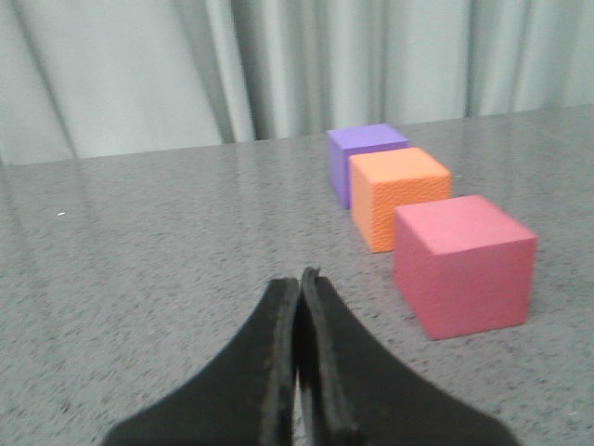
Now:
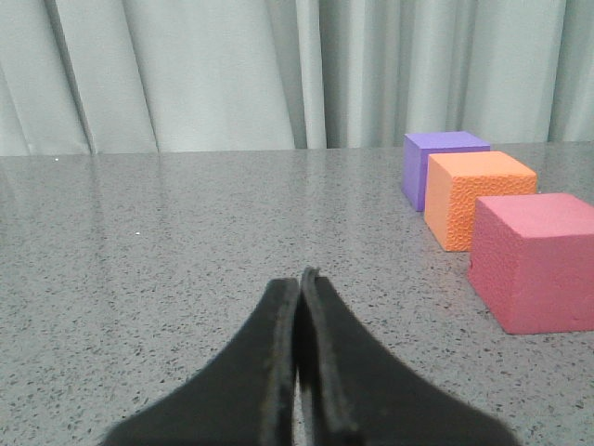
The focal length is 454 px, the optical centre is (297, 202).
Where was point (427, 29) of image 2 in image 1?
[343, 14]
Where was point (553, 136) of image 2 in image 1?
[470, 110]
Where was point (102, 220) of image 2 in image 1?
[15, 251]
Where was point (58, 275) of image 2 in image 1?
out of view
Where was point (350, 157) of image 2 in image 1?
[279, 150]
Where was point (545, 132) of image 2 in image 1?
[462, 108]
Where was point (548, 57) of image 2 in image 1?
[460, 36]
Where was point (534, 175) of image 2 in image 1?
[447, 174]
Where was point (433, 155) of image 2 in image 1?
[354, 157]
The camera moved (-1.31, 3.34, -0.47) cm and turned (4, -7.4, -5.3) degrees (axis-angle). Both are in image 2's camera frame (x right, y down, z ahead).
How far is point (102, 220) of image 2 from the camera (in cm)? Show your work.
In image 1: (15, 251)
Lens distortion: small
With the camera's turn undone = (15, 251) rotated by (-4, 7.4, 5.3) degrees = (84, 257)
Shift in y = 257 - 220 = 37 px
Pixels from centre = 257 - 202 = 55 px
Depth = (focal length * move down - pixels from centre * move ahead) / shift = (454 * 3.34 - 55 * (-0.47)) / 37 = (1516.36 - (-25.85)) / 37 = 1542.21 / 37 = 41.7 cm
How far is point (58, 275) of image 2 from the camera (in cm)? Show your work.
In image 1: out of view, so can't triangulate
Depth by eye ~ 33.3 cm
